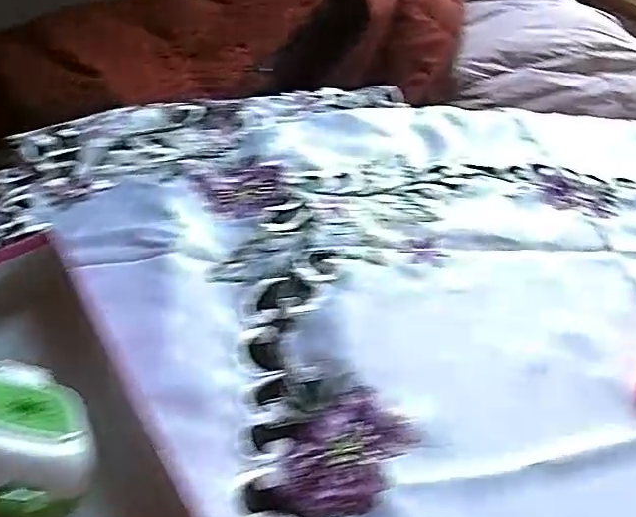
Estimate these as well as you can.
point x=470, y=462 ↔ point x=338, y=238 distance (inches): 6.2
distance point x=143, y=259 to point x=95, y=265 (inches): 1.1
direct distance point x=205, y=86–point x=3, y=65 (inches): 11.2
